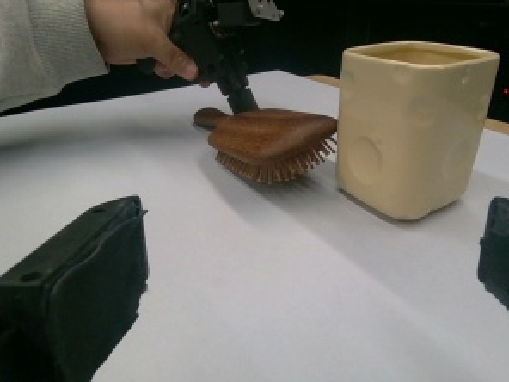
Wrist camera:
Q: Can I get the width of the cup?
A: 9.5 cm
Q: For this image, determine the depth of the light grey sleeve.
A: 33.2 cm
